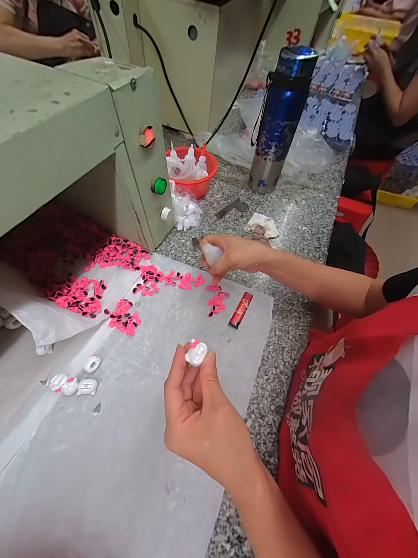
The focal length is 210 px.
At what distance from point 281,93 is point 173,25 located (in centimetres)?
38.8

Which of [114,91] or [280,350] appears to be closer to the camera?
[114,91]

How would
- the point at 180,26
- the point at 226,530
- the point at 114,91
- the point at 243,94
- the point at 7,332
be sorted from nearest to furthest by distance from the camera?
the point at 114,91 < the point at 226,530 < the point at 7,332 < the point at 180,26 < the point at 243,94

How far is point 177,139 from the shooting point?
72.5 centimetres

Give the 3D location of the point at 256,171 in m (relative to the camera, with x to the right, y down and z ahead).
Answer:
(0.124, -0.282, 0.558)

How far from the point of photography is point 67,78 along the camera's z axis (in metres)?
0.230

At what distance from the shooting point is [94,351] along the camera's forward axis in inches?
14.37

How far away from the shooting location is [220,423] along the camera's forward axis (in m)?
0.185

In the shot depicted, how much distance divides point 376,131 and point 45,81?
1.347m

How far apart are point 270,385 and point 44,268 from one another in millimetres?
475

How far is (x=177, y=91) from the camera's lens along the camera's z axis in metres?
0.699

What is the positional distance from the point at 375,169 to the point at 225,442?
57.80 inches

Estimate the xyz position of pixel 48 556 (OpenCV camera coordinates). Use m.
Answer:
(-0.190, 0.327, 0.251)

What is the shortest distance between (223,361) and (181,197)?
37.5 centimetres

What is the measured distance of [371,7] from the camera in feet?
5.208

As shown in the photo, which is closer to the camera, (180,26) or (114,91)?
(114,91)

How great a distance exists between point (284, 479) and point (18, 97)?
0.526 metres

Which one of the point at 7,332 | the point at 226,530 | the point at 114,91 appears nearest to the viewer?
the point at 114,91

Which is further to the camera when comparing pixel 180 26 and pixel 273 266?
pixel 180 26

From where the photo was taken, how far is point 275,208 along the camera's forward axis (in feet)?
1.867

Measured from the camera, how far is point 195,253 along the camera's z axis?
1.570 ft

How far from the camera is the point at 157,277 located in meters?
0.435

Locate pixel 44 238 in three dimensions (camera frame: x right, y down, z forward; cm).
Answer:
(-34.6, -8.5, 44.6)
